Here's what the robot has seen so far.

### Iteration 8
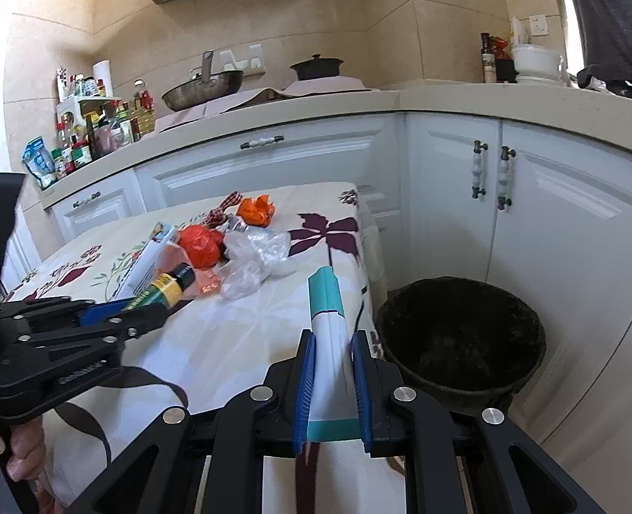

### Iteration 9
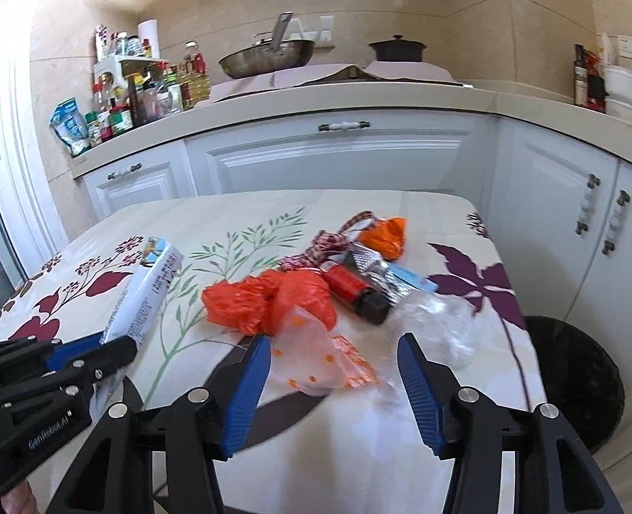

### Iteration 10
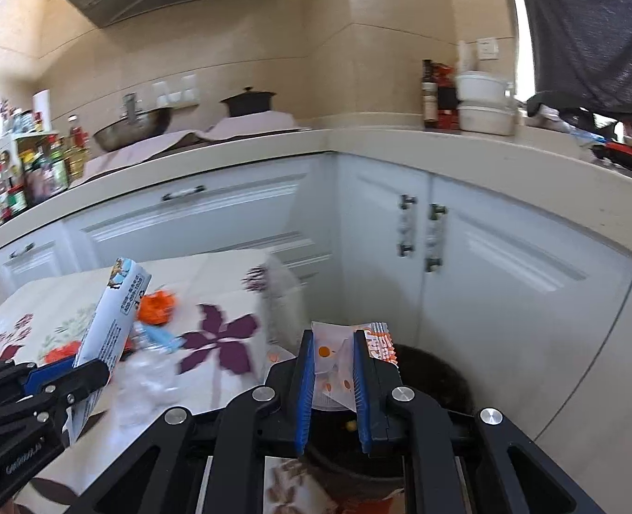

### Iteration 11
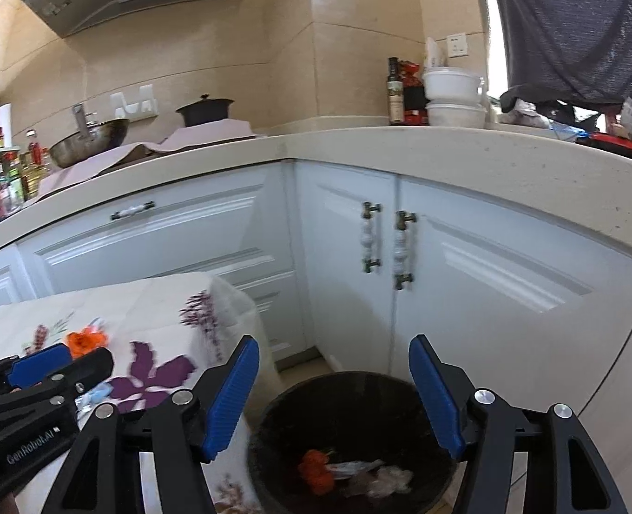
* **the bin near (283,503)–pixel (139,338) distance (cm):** 25.7
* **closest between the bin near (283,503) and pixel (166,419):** pixel (166,419)
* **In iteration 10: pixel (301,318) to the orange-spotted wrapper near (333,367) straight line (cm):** 48.1
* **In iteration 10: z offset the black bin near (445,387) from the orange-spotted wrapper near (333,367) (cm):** 29.1
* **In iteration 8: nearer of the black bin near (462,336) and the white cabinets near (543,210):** white cabinets
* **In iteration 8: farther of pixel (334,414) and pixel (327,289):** pixel (327,289)
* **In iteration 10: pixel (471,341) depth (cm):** 40.7
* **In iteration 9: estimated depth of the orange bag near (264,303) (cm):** 19.3
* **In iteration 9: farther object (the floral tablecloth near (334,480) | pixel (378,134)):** pixel (378,134)
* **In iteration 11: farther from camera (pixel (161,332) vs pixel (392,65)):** pixel (392,65)
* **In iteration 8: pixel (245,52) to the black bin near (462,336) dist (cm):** 128.6
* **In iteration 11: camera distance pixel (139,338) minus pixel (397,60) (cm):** -41.7
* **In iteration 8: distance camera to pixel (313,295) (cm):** 14.4
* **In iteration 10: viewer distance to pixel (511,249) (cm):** 30.9
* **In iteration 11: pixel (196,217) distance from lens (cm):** 66.3
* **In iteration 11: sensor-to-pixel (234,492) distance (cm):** 20.1
